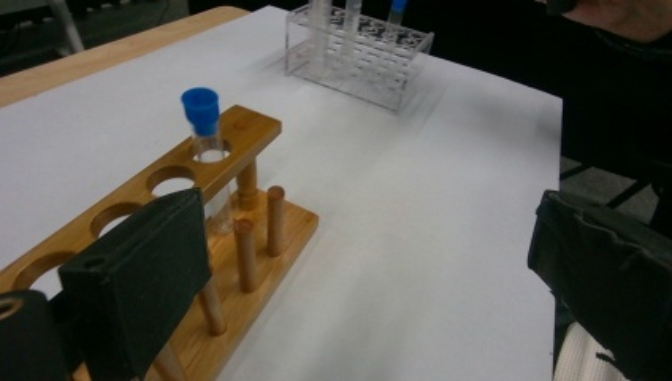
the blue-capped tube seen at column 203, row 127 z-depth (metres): 0.16
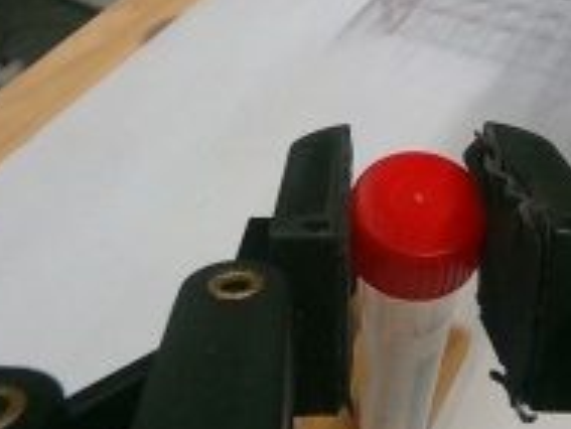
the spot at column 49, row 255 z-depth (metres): 0.39
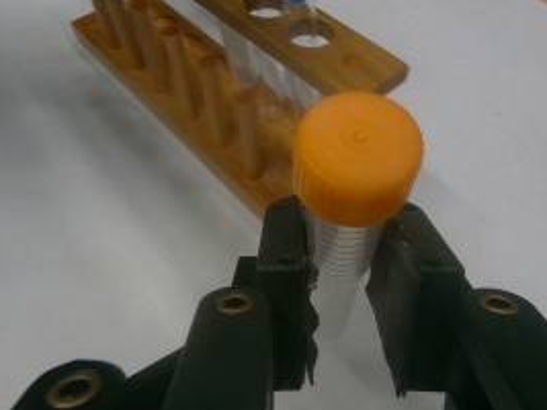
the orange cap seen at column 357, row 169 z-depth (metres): 0.06
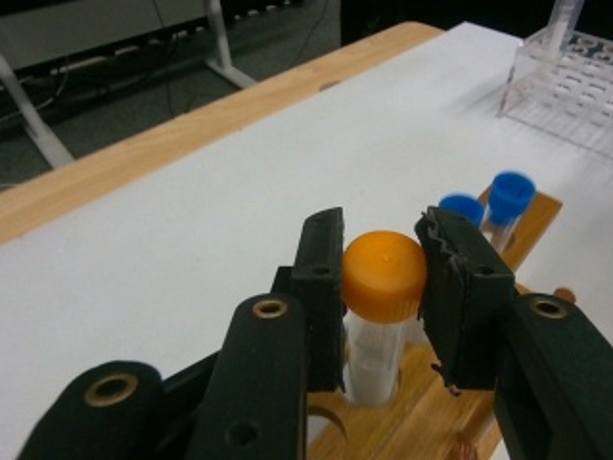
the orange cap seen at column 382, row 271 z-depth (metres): 0.08
